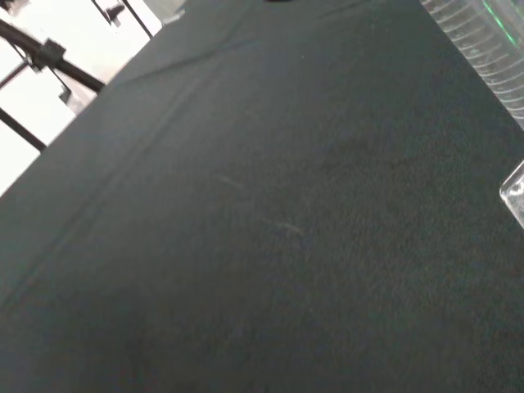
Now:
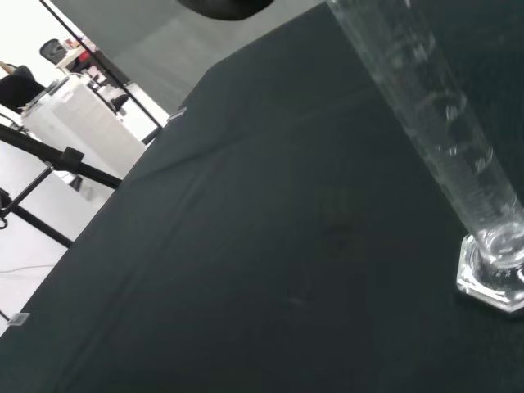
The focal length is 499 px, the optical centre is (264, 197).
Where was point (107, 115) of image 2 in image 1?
[101, 24]
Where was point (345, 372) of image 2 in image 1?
[340, 311]
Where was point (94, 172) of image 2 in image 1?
[76, 71]
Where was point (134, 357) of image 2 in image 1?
[96, 271]
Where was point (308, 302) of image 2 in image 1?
[302, 228]
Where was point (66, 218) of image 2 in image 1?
[51, 129]
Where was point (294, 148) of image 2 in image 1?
[302, 58]
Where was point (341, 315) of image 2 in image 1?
[341, 246]
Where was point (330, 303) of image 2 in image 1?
[329, 231]
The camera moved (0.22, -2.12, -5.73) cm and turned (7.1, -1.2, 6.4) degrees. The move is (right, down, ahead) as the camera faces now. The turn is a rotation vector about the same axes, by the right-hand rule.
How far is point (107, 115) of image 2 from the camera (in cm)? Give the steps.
Match in image 1: (101, 24)
Lens distortion: small
Corrected for the turn = (101, 24) rotated by (-7.1, 1.2, -6.4) degrees = (103, 109)
Shift in y = 109 - 115 = -6 px, too small to triangulate
Depth: about 309.0 cm
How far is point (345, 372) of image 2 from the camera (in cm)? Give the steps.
Match in image 1: (340, 311)
Lens distortion: small
Corrected for the turn = (340, 311) rotated by (-7.1, 1.2, -6.4) degrees = (370, 368)
Shift in x = 370 - 345 = 25 px
Pixels from centre = 370 - 264 = 106 px
Depth = (focal length * move right - pixels from centre * move ahead) / shift = (499 * 0.22 - 106 * (-5.73)) / 25 = (109.78 - (-607.38)) / 25 = 717.16 / 25 = 28.7 cm
